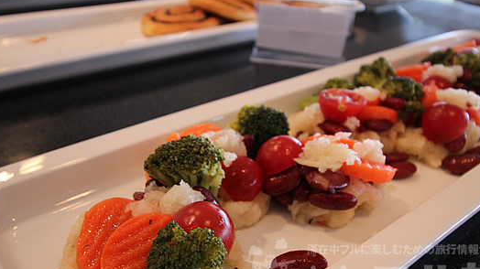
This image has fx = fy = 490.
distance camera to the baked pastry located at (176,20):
18.2 in.
